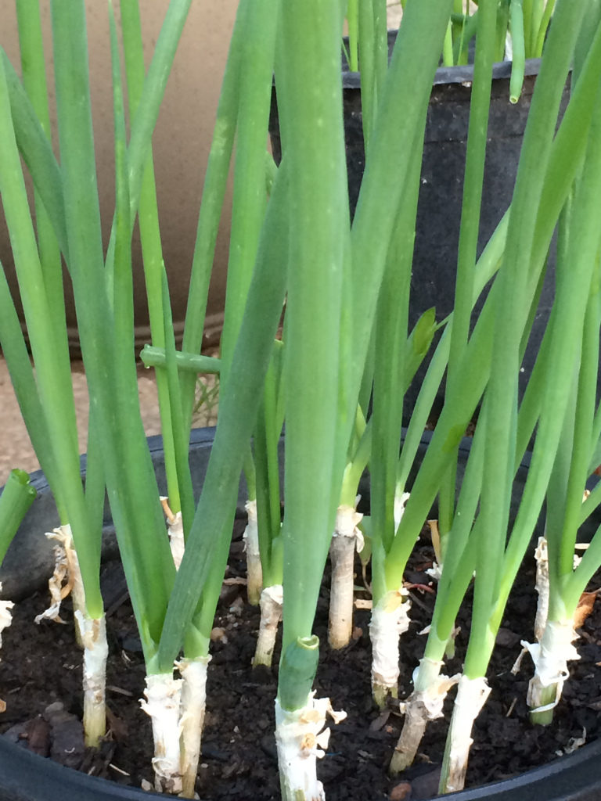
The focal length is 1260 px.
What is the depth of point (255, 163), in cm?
38.2
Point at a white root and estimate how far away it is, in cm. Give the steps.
Location: (343, 575)
Opposite edges: (337, 647), (348, 506)
Size in the image = √((348 − 337)² + (647 − 506)²) = 141 px
Real size ≈ 5.5 cm
Distance from the camera = focal length × real size / size in the image = 1260 × 5.5 / 141 = 49.1 cm
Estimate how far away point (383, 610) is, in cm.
44.5
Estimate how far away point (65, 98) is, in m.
0.365
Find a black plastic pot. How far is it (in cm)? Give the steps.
Location: (448, 188)
Opposite edges: (394, 30), (436, 414)
Size in the image = √((436 − 394)² + (414 − 30)²) = 386 px
Real size ≈ 21.1 cm
Distance from the camera = focal length × real size / size in the image = 1260 × 21.1 / 386 = 68.9 cm
